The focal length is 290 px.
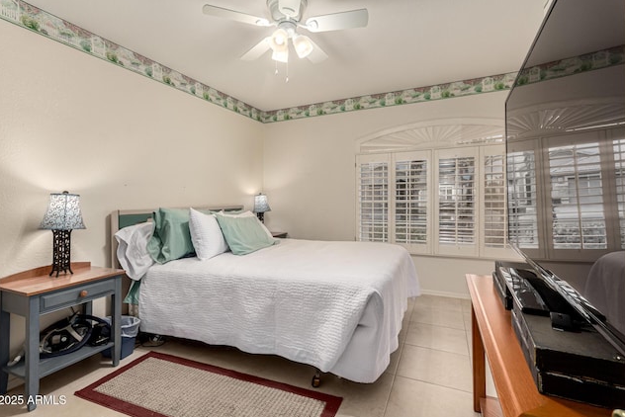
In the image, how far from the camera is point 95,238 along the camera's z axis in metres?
2.40

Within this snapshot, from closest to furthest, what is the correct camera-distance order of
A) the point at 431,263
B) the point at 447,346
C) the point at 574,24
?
the point at 574,24, the point at 447,346, the point at 431,263

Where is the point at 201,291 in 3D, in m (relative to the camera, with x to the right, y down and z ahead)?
(-0.81, 0.61, 2.11)

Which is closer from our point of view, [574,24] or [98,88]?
[574,24]

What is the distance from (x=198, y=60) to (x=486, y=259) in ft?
12.4

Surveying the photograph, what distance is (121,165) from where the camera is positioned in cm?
260

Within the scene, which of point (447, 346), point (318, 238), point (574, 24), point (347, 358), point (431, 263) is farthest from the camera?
point (318, 238)

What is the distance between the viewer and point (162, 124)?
298 centimetres

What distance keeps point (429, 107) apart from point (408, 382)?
120 inches

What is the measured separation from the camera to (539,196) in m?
0.98

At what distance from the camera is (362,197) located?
13.1 ft

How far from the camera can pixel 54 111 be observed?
2.16m

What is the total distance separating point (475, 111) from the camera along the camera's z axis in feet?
11.1

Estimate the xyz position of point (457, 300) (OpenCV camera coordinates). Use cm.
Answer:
(170, 108, 341)

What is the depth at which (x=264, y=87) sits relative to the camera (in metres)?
3.57

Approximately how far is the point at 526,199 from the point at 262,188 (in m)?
3.84

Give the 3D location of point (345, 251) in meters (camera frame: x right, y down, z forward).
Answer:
(0.31, 0.40, 2.70)

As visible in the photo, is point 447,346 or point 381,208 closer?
point 447,346

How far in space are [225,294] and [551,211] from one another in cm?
186

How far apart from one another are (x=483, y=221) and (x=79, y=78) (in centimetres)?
414

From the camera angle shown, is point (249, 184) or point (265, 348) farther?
point (249, 184)

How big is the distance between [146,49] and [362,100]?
253 cm

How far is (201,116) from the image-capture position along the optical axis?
344 cm
